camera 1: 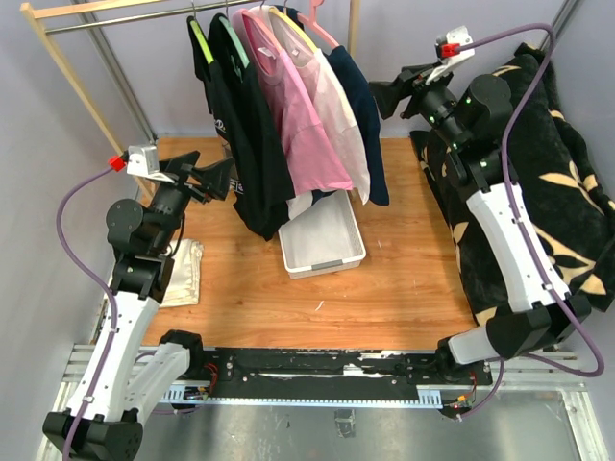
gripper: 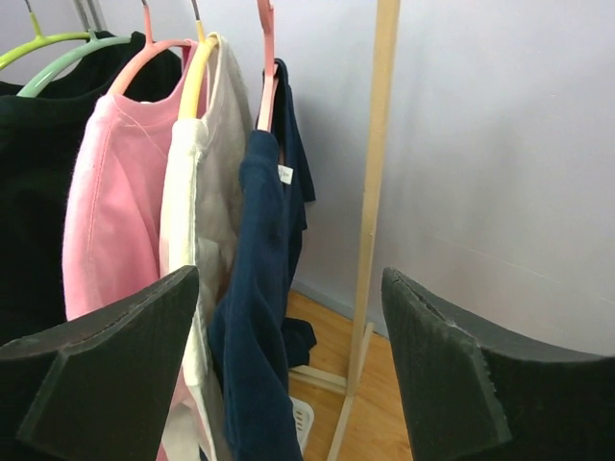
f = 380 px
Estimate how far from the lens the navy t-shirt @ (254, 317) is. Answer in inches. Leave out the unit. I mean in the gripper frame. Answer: 7.4
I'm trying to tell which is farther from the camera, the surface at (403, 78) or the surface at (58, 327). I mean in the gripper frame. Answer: surface at (403, 78)
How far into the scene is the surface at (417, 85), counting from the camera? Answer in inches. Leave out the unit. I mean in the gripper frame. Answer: 17.4
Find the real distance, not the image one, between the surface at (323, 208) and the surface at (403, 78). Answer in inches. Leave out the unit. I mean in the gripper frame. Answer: 10.4
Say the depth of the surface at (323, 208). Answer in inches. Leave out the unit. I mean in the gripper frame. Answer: 25.6
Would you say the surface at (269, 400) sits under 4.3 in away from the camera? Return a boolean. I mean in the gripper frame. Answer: False
